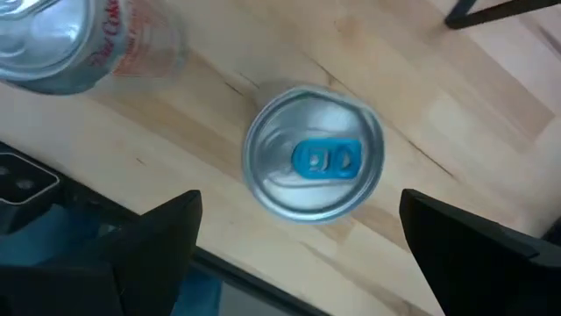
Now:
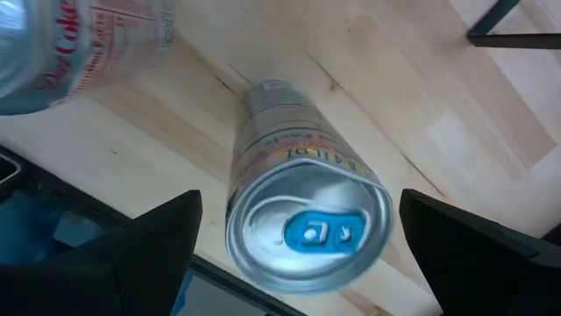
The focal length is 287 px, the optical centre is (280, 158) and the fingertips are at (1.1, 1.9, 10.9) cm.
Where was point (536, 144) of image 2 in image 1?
[534, 116]
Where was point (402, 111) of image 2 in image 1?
[400, 100]
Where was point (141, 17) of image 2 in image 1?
[161, 22]
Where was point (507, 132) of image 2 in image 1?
[504, 108]
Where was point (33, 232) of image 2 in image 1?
[70, 243]
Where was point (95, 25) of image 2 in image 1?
[131, 16]
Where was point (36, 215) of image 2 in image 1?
[74, 228]
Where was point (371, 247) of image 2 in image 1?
[371, 173]
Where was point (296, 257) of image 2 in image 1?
[306, 187]
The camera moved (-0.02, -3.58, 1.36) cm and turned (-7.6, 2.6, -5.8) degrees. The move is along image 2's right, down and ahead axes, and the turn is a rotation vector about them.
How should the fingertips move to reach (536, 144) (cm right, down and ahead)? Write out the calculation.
In image 1: (534, 116)
Lens distortion: small
Without the rotation = (534, 116) rotated by (7.6, -2.6, 5.8) degrees = (522, 104)
Disparity in y = 104 - 144 = -40 px
Pixels from centre = 104 - 158 = -54 px
Depth = (focal length × move down - pixels from centre × move ahead) / disparity = (287 × (-3.58) - (-54) × 1.36) / (-40) = (-1027.46 - (-73.44)) / (-40) = -954.02 / (-40) = 23.9 cm
Right of the camera ≈ 21.6 cm
Down from the camera ≈ -1.2 cm
From the fingertips = (right, down, depth) - fingertips = (21.6, -1.2, 23.9) - (1.1, 1.9, 10.9) = (20.5, -3.1, 13.0) cm
Between the fingers? no
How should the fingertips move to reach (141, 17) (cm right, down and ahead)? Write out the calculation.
In image 1: (161, 22)
Lens distortion: small
Without the rotation = (161, 22) rotated by (7.6, -2.6, 5.8) degrees = (153, -45)
Disparity in y = -45 - 17 = -62 px
Pixels from centre = -45 - 158 = -203 px
Depth = (focal length × move down - pixels from centre × move ahead) / disparity = (287 × (-3.58) - (-203) × 1.36) / (-62) = (-1027.46 - (-276.08)) / (-62) = -751.38 / (-62) = 12.1 cm
Right of the camera = (x - centre x) × depth / focal length = (141 - 280) × 12.1 / 287 = -5.9 cm
Down from the camera = (y - centre y) × depth / focal length = (17 - 158) × 12.1 / 287 = -5.9 cm
From the fingertips = (right, down, depth) - fingertips = (-5.9, -5.9, 12.1) - (1.1, 1.9, 10.9) = (-7.0, -7.8, 1.2) cm
Between the fingers? no
